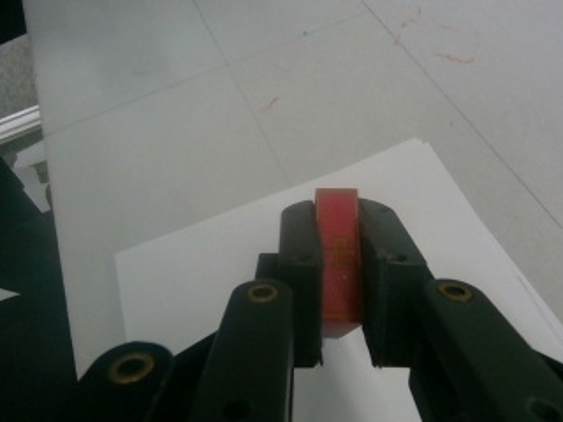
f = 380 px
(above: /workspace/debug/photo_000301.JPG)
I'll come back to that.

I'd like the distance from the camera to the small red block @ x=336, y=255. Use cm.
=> The small red block @ x=336, y=255 sits about 9.4 centimeters away.
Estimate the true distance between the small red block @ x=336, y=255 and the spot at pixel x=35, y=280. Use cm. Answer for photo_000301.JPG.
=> 21.5 centimeters or so.
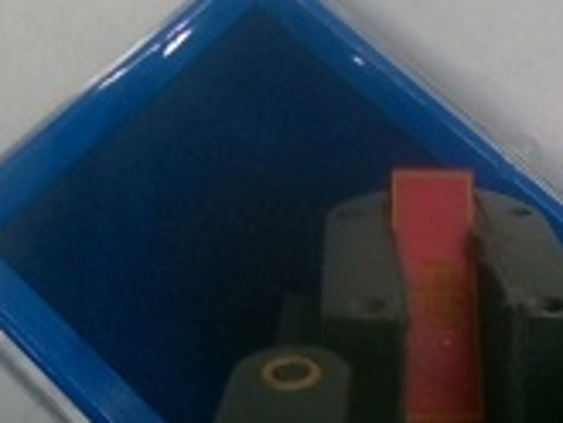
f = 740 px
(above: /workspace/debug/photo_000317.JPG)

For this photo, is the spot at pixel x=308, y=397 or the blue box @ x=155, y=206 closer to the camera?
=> Should be the spot at pixel x=308, y=397.
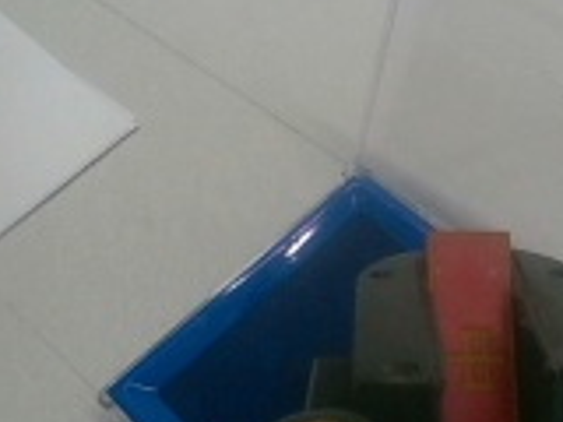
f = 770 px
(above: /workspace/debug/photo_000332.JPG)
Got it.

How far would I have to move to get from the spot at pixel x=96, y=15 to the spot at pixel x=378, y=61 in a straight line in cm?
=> Best guess: 10.0 centimeters.
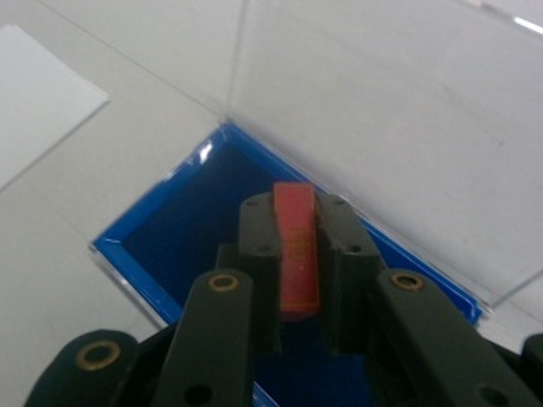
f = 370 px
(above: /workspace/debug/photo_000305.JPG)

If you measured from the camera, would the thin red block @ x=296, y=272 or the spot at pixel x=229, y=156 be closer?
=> It looks like the thin red block @ x=296, y=272 is nearer.
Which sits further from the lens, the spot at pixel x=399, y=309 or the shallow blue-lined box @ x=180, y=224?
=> It would be the shallow blue-lined box @ x=180, y=224.
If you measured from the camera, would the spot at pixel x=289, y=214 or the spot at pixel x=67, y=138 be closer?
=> The spot at pixel x=289, y=214, I think.
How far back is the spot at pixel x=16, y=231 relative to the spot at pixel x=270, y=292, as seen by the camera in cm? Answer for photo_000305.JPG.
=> By about 9.6 centimeters.
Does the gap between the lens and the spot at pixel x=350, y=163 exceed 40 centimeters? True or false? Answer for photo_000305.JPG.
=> false
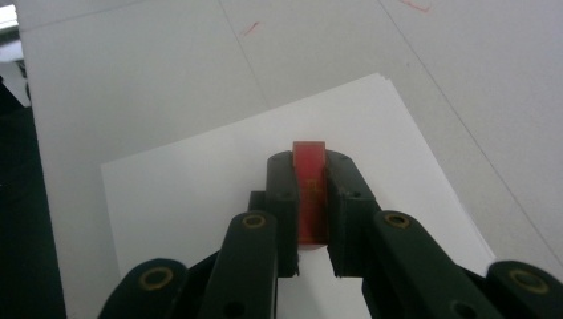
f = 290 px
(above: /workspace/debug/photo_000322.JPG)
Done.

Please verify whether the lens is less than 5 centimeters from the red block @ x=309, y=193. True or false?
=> false
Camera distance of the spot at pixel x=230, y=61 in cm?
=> 15.5 centimeters, roughly.
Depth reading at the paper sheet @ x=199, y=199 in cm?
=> 12.8 centimeters or so.
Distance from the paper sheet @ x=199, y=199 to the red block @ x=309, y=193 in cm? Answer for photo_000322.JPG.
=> Roughly 5.7 centimeters in a straight line.
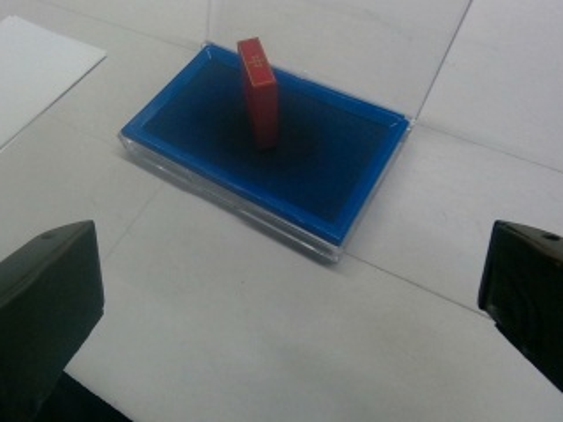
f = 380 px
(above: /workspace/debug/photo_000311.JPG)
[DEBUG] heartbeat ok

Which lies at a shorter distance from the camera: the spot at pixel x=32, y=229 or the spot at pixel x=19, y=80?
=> the spot at pixel x=32, y=229
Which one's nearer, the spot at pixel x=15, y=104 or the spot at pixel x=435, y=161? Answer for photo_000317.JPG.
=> I'd say the spot at pixel x=435, y=161.
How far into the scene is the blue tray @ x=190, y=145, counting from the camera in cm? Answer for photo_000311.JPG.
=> The blue tray @ x=190, y=145 sits about 20.0 centimeters away.
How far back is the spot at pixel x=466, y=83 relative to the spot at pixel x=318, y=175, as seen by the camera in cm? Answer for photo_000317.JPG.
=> I'd say 2.3 centimeters.
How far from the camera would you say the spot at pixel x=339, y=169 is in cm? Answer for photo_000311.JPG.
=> The depth is 19.1 centimeters.
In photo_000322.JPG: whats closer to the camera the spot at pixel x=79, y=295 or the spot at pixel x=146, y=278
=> That's the spot at pixel x=146, y=278.
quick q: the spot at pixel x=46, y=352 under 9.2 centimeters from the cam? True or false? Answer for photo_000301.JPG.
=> false
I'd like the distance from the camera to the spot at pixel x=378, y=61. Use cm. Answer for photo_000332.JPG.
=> Estimated at 24.4 centimeters.
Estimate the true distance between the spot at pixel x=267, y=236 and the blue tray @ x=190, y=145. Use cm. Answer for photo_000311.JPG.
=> My estimate is 6.4 centimeters.
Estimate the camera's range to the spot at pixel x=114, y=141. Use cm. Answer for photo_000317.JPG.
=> Looks like 13.6 centimeters.
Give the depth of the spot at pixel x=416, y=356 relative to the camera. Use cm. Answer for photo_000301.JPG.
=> 7.4 centimeters from the camera.
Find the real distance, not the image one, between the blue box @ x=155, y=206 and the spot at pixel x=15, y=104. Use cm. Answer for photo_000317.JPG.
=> My estimate is 4.6 centimeters.
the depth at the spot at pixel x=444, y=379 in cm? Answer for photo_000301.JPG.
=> 6.0 centimeters from the camera.
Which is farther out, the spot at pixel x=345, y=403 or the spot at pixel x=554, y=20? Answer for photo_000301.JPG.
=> The spot at pixel x=554, y=20 sits farther back.
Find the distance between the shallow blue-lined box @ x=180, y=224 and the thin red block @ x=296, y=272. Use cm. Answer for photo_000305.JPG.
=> Just about 7.8 centimeters.
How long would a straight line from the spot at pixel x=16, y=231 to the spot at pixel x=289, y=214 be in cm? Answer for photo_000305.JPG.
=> I get 14.9 centimeters.
